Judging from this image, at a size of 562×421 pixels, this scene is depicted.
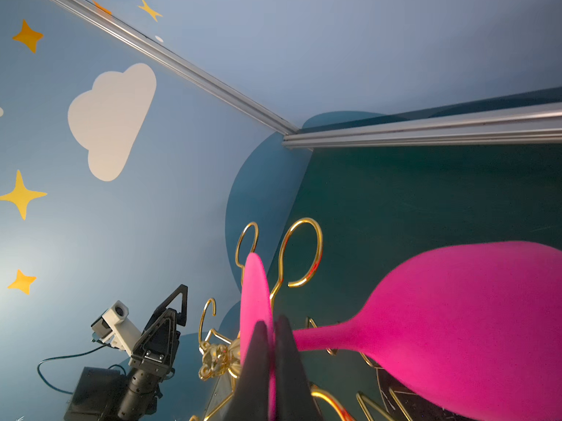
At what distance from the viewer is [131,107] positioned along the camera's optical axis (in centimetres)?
62.6

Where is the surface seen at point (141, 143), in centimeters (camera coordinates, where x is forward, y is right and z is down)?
(65.4, -39.1, -17.7)

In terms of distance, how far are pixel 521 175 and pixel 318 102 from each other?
36.3cm

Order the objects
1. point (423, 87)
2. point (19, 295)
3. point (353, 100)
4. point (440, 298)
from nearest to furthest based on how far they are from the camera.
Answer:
point (440, 298)
point (423, 87)
point (353, 100)
point (19, 295)

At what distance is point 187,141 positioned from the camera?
2.308 feet

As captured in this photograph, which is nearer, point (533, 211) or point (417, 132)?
point (533, 211)

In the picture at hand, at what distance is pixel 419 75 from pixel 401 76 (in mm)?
25

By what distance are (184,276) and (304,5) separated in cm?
73.7

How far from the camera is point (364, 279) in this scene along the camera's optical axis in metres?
0.506

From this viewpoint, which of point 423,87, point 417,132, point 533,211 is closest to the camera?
point 533,211

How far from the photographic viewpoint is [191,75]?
25.62 inches

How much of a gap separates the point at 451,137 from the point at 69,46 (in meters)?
0.830

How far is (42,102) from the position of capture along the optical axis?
1.788 feet

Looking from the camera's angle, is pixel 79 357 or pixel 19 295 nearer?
pixel 19 295

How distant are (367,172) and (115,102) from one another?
2.180 ft

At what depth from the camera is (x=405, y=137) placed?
418mm

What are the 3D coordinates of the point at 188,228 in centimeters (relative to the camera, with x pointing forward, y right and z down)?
(75.8, -28.9, 4.9)

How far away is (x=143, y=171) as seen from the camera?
2.201 feet

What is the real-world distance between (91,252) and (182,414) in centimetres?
61.3

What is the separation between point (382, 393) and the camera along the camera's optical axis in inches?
15.84

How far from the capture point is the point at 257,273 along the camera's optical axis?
0.107 m

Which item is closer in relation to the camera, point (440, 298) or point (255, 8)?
point (440, 298)

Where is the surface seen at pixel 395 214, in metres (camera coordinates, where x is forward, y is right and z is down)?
(0.482, 0.215, 0.005)
